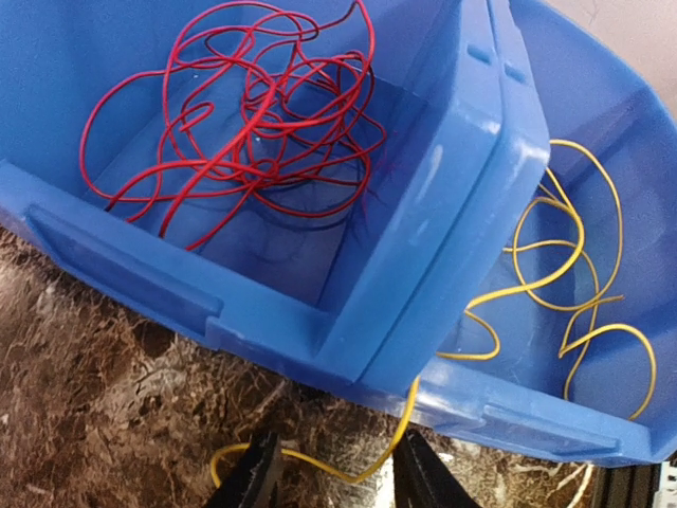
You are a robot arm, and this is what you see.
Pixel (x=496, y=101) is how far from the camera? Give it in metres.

0.063 m.

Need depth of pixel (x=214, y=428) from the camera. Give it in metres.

0.121 m.

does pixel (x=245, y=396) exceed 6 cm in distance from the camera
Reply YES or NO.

YES.

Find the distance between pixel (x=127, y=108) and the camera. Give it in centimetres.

15.0 cm.

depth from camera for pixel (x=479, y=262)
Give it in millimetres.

70 mm.

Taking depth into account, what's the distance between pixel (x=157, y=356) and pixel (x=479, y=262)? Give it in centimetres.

12.0 cm.

